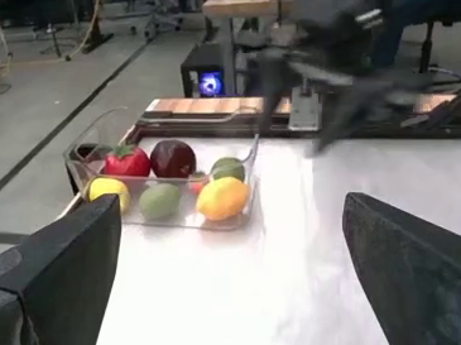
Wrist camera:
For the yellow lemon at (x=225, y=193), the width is 7.2 centimetres.
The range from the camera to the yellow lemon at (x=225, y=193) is 53.1 centimetres.
